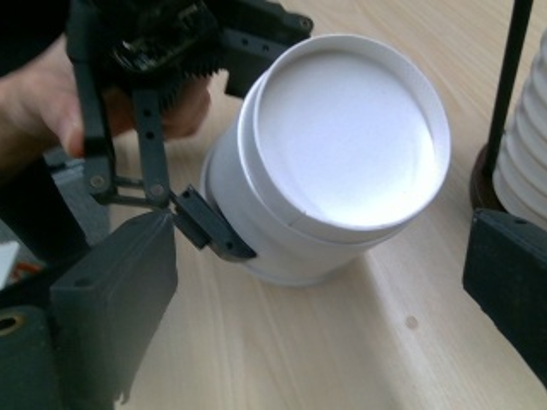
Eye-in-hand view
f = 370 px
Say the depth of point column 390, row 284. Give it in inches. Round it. 8
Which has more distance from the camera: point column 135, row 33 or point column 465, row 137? point column 465, row 137
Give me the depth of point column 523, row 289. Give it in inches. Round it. 3
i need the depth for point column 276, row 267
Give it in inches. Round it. 6
